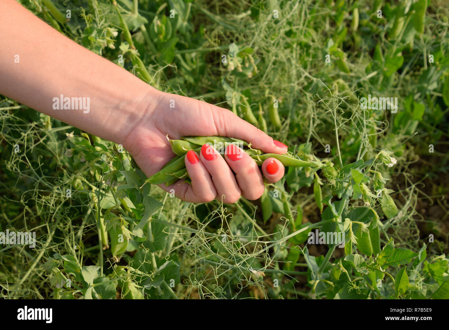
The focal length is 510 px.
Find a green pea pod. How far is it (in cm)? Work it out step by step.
Position in the image: (213, 140)
Edge pixels: (181, 138), (247, 143)
Span in pixels = √((247 - 181)² + (143 - 138)²) = 66 px
True span ≈ 5.5 cm
Distance from the camera = focal length · true span / span in pixels = 510 · 5.5 / 66 = 42.5 cm
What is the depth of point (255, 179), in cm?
41.1
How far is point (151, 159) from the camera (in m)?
0.421
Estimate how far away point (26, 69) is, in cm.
39.4
